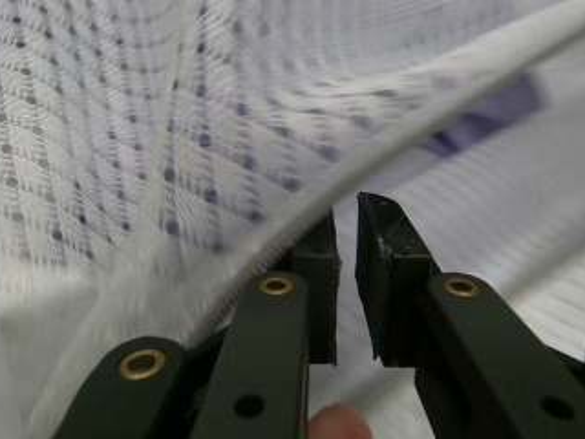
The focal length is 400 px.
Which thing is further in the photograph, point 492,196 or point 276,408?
point 492,196

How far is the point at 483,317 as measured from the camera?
0.197ft

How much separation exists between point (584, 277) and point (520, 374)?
0.387 feet

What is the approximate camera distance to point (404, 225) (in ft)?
0.28

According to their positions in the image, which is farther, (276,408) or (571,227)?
(571,227)

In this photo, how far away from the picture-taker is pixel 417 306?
73 mm

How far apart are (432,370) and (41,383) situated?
8.8 cm

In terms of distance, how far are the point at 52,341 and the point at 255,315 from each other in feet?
0.21

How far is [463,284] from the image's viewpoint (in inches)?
2.76

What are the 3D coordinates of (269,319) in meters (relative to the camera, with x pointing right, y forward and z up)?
(-0.004, 0.063, -0.016)

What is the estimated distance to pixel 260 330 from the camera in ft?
0.20

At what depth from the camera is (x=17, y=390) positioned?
0.308 ft

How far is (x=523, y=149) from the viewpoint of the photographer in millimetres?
173

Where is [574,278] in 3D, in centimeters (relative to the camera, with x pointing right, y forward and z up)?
(10.1, 13.8, -2.1)

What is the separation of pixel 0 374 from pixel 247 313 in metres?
0.07

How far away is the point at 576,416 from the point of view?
43 mm

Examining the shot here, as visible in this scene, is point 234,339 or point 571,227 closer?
point 234,339
